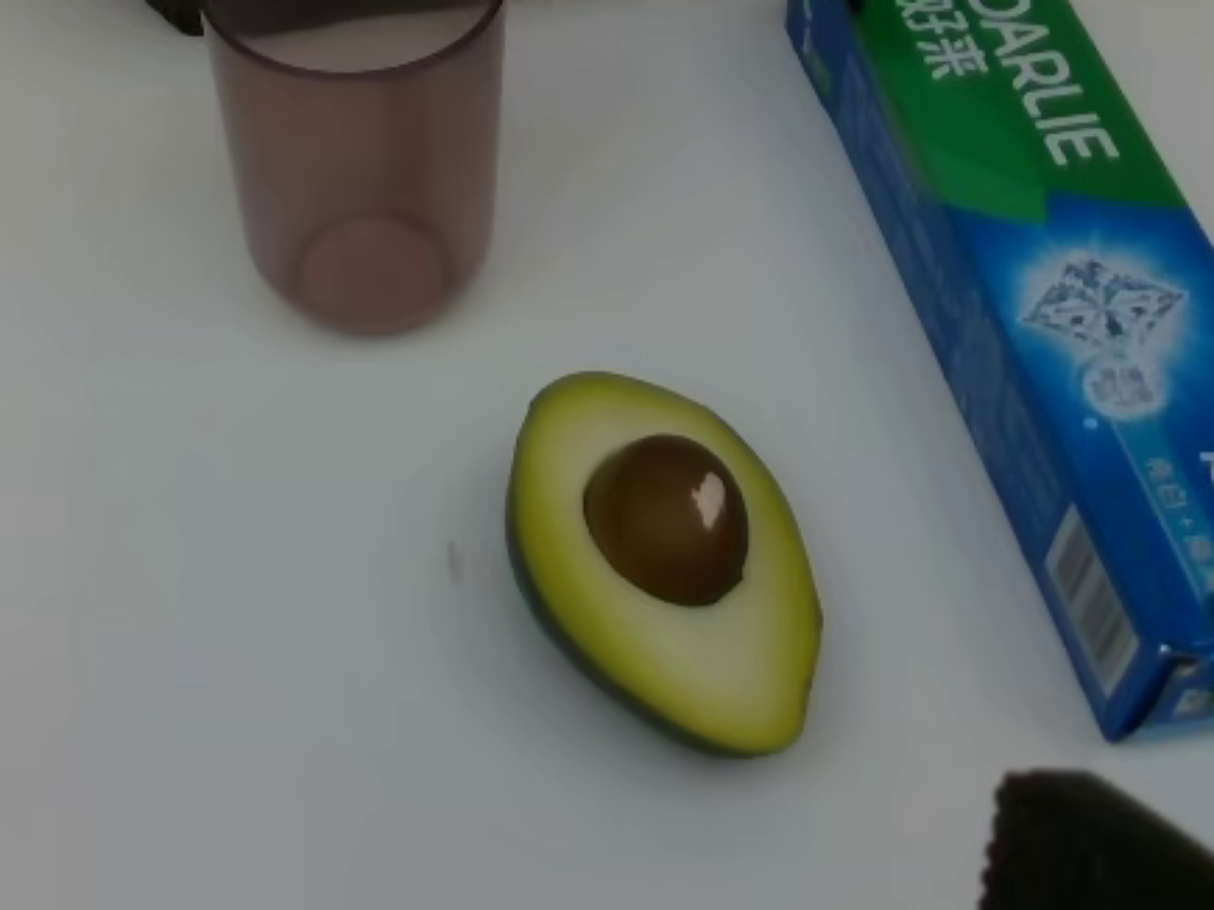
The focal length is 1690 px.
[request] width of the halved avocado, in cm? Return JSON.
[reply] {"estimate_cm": 5.8}
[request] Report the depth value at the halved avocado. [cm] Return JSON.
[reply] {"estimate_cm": 34.7}
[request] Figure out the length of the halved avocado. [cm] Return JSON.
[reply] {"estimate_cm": 8.7}
